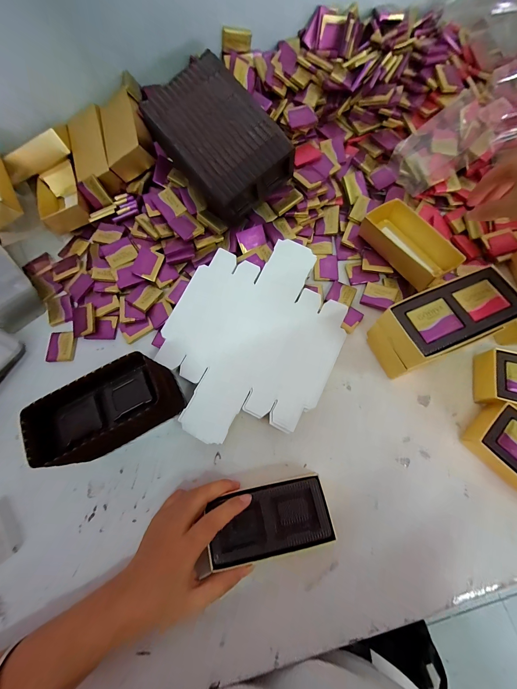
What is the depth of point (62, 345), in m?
0.332
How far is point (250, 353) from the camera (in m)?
0.296
